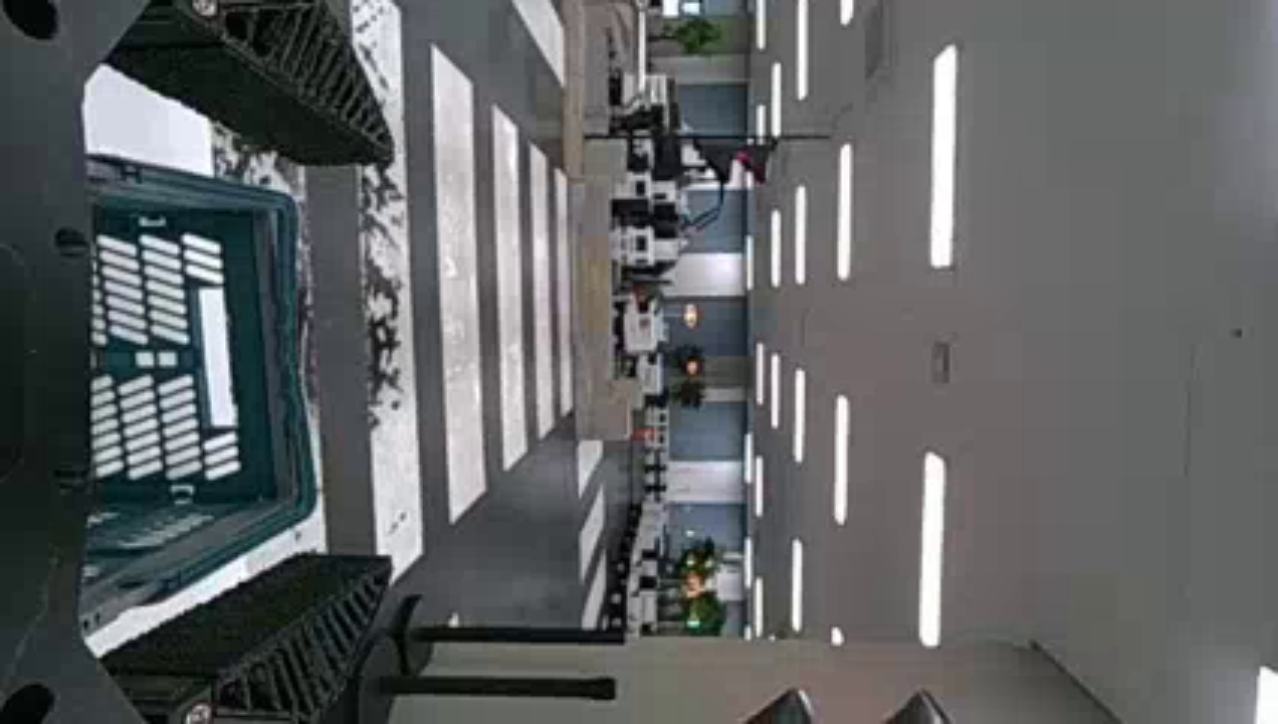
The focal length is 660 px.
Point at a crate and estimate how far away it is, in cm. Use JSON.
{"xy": [197, 399], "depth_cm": 41.2}
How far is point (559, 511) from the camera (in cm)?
586.7
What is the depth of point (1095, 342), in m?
2.480
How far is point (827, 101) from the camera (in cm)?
692.1
